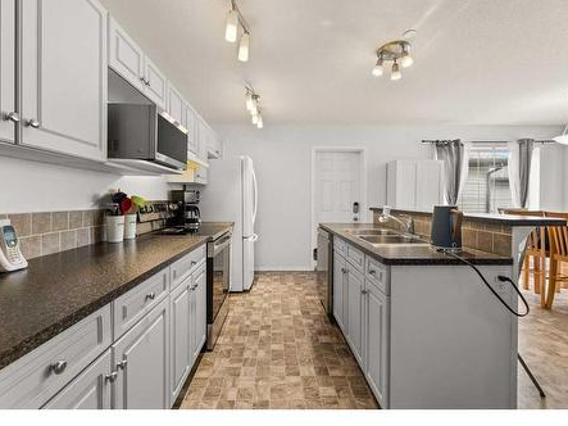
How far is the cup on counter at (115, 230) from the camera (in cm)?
210.2
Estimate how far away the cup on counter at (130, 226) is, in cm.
229.1
